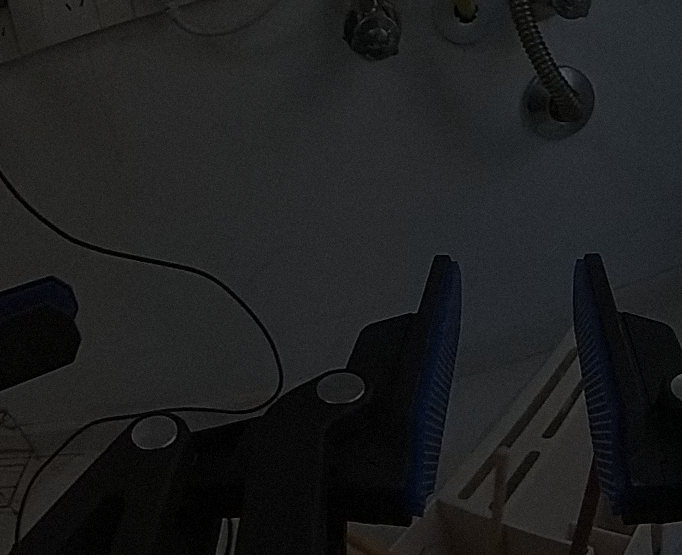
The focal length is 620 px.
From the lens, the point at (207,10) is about 451 mm away.
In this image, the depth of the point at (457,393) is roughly 590 mm.
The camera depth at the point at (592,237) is 556 mm.
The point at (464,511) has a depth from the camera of 264 mm.
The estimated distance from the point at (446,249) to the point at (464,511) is 325 mm.
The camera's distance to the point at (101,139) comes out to 503 mm.
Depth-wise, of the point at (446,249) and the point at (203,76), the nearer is the point at (203,76).
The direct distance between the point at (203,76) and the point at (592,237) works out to 387 mm.
